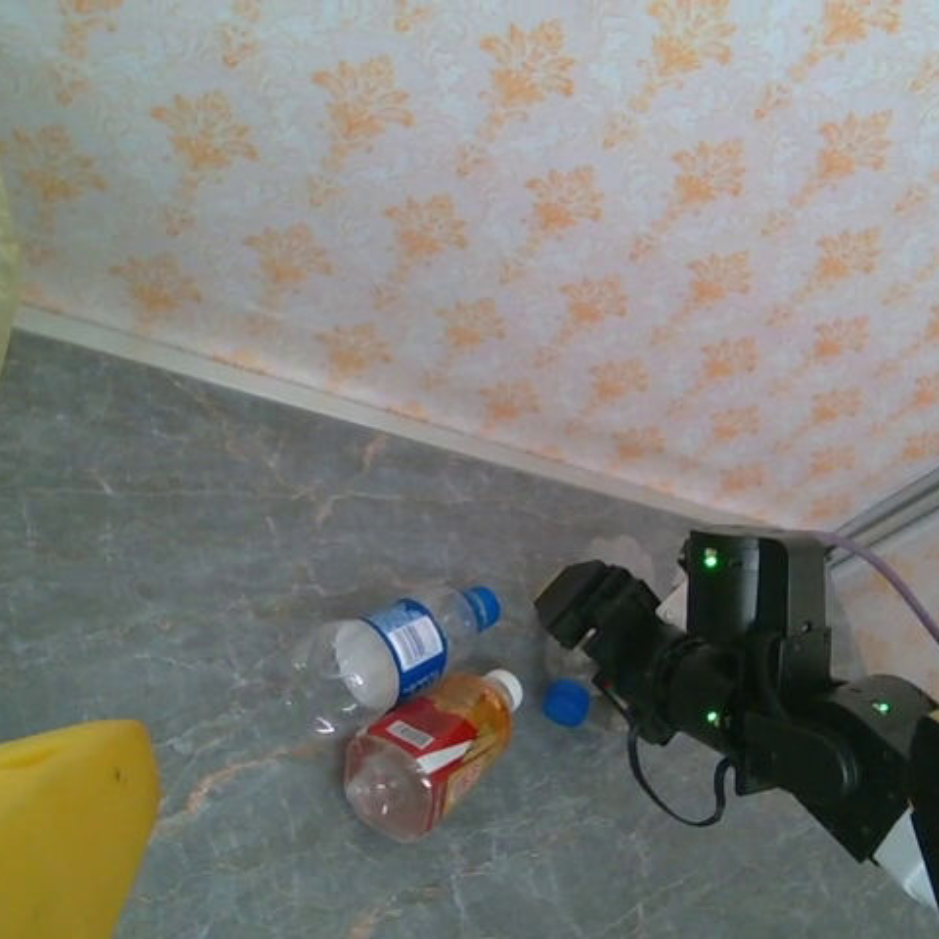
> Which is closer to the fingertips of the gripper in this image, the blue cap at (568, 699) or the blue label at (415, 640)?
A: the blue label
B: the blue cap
A
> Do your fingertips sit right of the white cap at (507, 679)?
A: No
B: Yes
B
